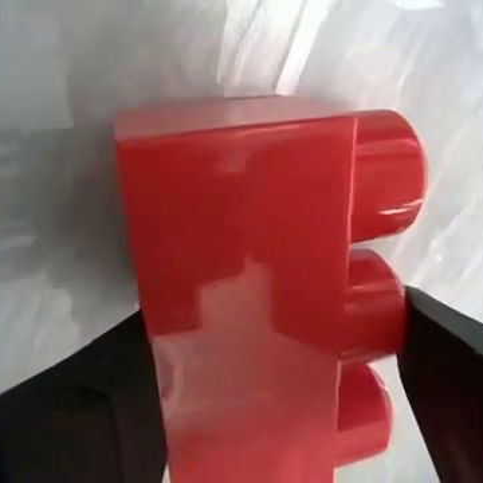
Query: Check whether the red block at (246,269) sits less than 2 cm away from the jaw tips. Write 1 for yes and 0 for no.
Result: 0
